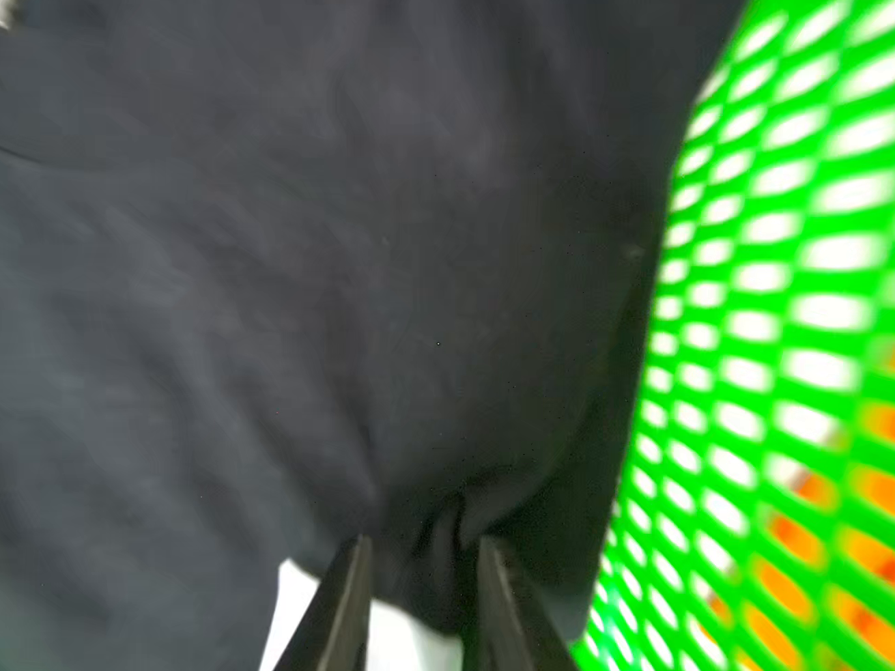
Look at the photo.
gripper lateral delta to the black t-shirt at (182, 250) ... 55 mm left.
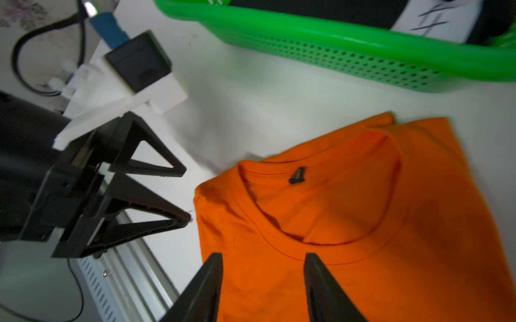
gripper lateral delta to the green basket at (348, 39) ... 56 mm right.
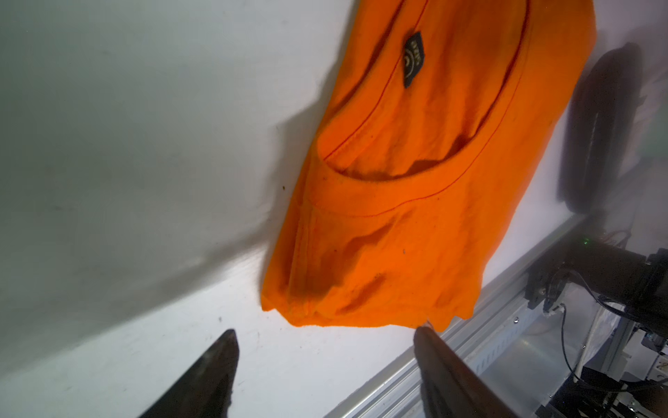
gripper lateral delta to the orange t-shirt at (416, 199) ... 51 mm right.
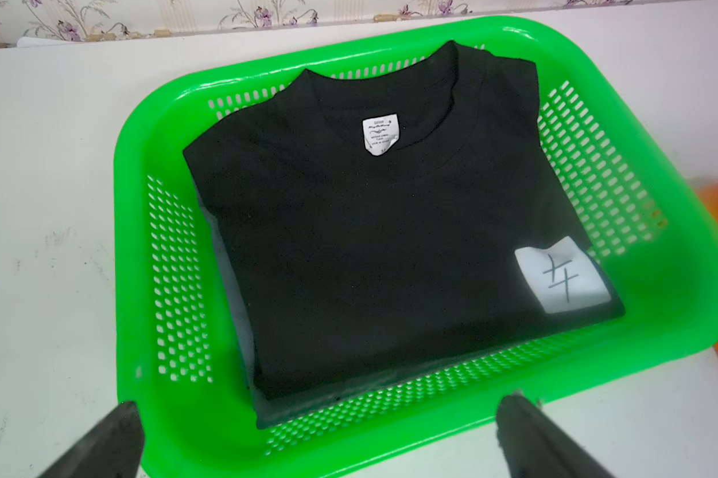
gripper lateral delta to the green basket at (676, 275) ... 231 mm right.
